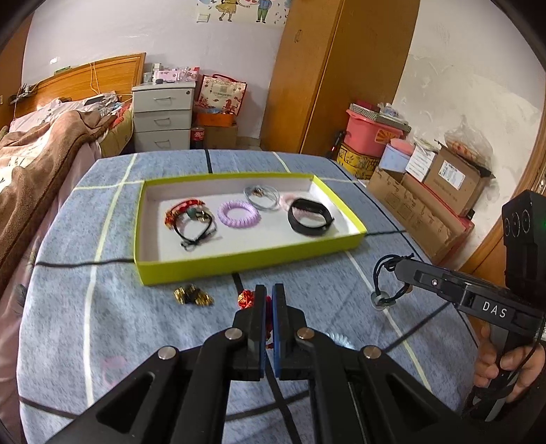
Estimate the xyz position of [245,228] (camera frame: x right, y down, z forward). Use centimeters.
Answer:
(-3.4, 0.8, 26.9)

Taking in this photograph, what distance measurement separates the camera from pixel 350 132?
42.88 inches

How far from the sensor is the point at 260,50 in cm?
134.3

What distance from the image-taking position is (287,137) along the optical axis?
130.9 cm

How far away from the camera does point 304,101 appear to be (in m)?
1.06

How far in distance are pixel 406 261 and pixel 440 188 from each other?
0.88 m

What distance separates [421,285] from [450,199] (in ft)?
2.83

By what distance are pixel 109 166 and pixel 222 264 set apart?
33.1 cm

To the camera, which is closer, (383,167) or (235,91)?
(383,167)

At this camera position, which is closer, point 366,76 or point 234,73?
point 366,76

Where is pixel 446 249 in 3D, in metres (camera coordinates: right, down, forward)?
(0.629, 0.088, 0.590)

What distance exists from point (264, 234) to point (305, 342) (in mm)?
201

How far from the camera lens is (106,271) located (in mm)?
170

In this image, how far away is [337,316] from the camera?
0.656ft

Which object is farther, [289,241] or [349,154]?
[349,154]

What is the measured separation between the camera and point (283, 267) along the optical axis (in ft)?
0.77

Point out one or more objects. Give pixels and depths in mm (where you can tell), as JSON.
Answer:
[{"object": "lime-green tray", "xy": [243, 258], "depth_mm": 201}, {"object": "red beaded bracelet", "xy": [246, 299]}, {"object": "lilac coil band", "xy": [238, 214]}, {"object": "dark cord bracelet", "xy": [385, 286]}, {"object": "black cord", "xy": [187, 218]}, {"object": "black wristband", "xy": [310, 222]}]

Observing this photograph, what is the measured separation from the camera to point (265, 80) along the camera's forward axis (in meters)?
1.54
